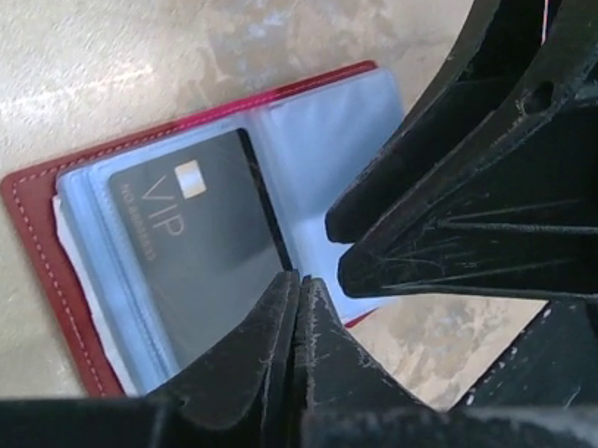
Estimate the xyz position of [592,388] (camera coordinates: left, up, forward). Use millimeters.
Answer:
(-200, -112, 382)

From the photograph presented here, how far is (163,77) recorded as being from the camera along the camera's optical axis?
0.198 meters

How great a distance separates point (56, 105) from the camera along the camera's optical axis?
176 mm

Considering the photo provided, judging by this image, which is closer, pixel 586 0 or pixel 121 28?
pixel 586 0

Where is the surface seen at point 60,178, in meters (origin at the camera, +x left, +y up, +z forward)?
(0.068, 0.013, 0.167)

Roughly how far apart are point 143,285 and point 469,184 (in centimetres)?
10.3

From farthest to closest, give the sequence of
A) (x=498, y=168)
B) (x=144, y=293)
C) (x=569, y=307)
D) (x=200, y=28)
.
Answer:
1. (x=569, y=307)
2. (x=200, y=28)
3. (x=144, y=293)
4. (x=498, y=168)

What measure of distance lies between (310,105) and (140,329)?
0.102m

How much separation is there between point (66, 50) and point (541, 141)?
0.472 feet

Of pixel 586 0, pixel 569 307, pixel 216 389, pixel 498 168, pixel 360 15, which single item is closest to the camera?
pixel 216 389

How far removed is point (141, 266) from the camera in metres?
0.180

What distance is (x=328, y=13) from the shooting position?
24.3cm

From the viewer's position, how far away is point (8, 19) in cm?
16.8

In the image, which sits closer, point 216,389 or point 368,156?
point 216,389

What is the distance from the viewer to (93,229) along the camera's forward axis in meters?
0.171

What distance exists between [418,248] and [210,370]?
0.312ft

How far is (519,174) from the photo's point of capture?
156 millimetres

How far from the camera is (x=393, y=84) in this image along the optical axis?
0.791 ft

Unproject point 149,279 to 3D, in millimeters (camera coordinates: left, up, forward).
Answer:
(46, -17, 181)

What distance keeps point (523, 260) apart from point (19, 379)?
0.153 meters

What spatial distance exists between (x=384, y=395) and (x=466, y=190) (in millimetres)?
95

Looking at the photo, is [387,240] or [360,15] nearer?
[387,240]

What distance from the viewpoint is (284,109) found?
0.215 metres
